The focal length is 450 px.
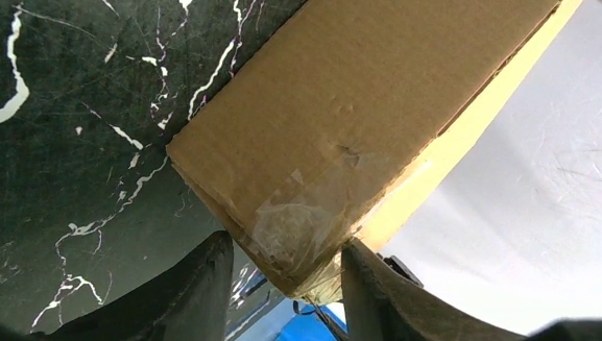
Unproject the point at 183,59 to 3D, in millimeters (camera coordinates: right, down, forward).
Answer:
(-32, -30, 124)

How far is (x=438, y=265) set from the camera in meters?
0.88

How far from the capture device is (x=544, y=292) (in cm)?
78.1

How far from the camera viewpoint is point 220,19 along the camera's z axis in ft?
0.41

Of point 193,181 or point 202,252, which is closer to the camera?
point 202,252

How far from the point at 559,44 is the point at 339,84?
2.111 ft

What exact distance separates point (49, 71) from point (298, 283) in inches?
3.34

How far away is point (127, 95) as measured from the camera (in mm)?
116

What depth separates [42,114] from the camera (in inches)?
3.88

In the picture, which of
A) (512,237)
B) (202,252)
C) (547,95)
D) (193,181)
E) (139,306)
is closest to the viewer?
(139,306)

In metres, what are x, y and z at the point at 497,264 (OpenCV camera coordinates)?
(0.354, 0.170, 0.813)

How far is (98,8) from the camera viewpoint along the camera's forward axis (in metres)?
0.09

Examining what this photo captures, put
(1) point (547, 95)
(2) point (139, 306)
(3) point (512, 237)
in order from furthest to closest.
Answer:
(3) point (512, 237), (1) point (547, 95), (2) point (139, 306)

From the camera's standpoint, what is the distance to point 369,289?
0.10 metres

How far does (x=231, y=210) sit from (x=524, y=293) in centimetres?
81.4

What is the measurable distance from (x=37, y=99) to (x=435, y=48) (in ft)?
0.36

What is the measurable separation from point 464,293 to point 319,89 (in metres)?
0.83

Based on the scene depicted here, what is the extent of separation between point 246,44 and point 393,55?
0.05 meters

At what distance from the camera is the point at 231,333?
48.3cm

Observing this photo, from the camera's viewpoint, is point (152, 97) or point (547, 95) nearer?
point (152, 97)

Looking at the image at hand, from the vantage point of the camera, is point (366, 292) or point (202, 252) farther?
point (202, 252)

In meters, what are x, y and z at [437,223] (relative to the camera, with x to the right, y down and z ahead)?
(0.259, 0.101, 0.857)

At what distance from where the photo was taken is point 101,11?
94mm
